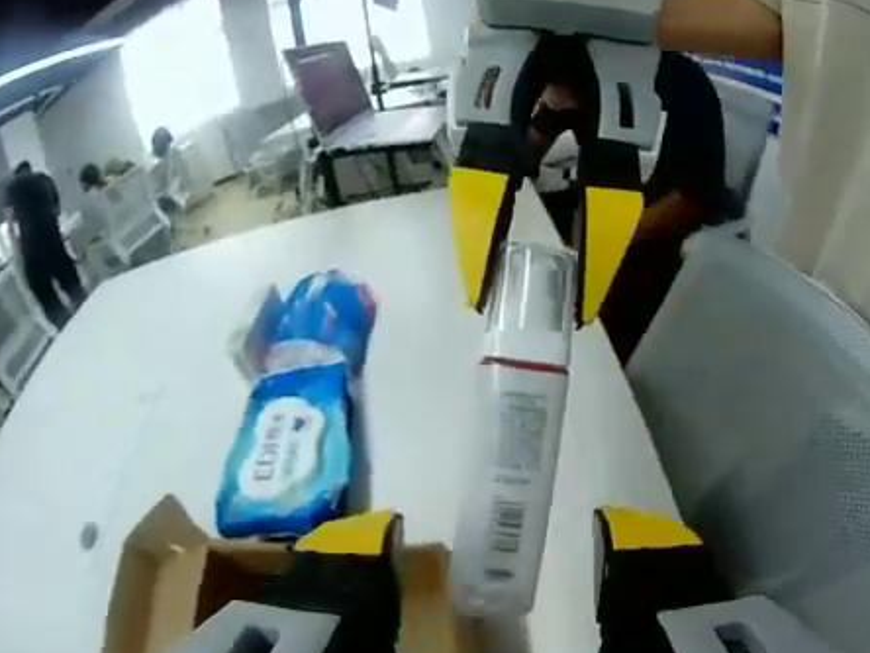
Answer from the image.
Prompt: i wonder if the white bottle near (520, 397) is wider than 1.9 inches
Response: no

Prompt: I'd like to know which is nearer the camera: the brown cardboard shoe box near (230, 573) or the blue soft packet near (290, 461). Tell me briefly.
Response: The brown cardboard shoe box is the nearer one.

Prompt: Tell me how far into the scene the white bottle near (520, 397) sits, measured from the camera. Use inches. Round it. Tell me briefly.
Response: 5 inches from the camera.

